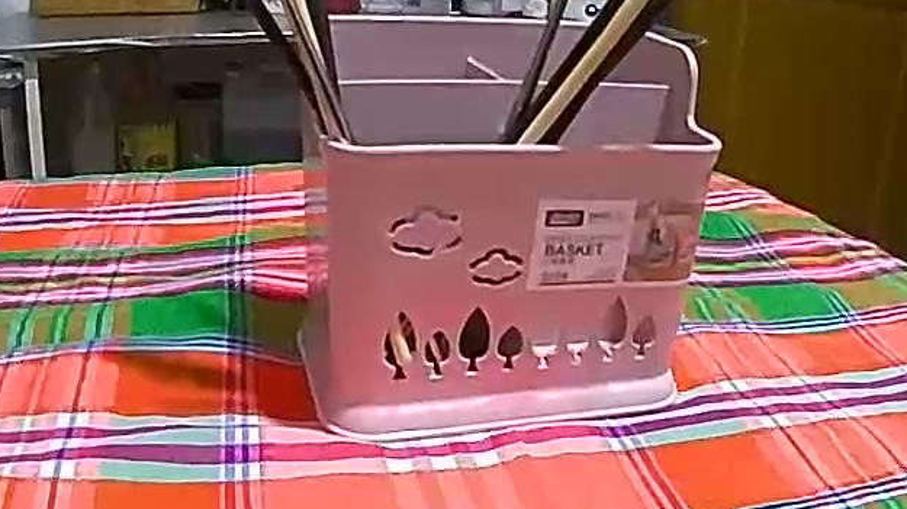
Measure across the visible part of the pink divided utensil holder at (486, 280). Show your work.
True span ≈ 14.3 cm
Opposite edges: (310, 224), (697, 235)
Span in pixels = √((697 - 310)² + (235 - 224)²) = 387 px
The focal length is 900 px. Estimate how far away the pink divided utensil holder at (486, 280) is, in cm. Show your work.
Depth = focal length × true span / span in pixels = 900 × 14.3 / 387 = 33.3 cm
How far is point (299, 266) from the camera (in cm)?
44.2
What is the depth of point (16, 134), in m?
1.175
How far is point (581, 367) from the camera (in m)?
0.345
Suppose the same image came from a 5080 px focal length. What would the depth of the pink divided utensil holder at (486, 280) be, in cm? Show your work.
Depth = focal length × true span / span in pixels = 5080 × 14.3 / 387 = 187.7 cm
